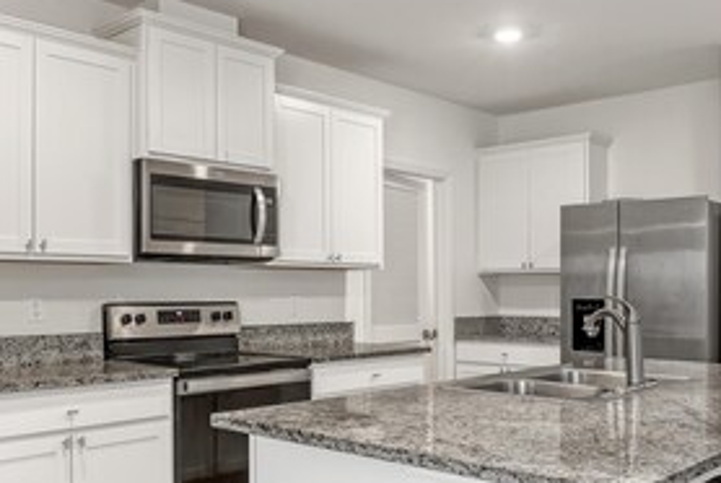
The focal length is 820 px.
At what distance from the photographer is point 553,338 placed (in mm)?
5714

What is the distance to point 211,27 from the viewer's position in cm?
388

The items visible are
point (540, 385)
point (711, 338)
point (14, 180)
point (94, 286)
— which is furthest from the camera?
point (711, 338)

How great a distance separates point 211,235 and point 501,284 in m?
2.99

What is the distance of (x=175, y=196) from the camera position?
142 inches

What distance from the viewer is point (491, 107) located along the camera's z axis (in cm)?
609

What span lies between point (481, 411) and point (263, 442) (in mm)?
538

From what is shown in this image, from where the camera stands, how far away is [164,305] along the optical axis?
3.91m

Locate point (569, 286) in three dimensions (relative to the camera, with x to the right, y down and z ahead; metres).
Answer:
(1.27, 0.28, 5.00)

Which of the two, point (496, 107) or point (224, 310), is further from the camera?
point (496, 107)

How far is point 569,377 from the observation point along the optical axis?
2.88m

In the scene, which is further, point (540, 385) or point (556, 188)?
point (556, 188)

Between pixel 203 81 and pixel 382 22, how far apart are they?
0.99 metres

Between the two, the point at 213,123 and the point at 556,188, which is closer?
the point at 213,123

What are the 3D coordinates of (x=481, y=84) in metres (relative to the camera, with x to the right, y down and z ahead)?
(0.78, -1.01, 5.40)

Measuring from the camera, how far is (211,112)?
3.74m

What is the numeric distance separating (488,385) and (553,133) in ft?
12.4

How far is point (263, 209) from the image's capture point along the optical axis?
3.91m

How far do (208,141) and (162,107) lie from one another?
10.4 inches

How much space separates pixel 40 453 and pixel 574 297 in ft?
10.6

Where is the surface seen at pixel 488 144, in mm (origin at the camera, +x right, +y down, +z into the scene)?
(961, -719, 6205)

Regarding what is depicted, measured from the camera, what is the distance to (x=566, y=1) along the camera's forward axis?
12.7ft

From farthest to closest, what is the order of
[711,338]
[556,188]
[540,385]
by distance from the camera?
1. [556,188]
2. [711,338]
3. [540,385]
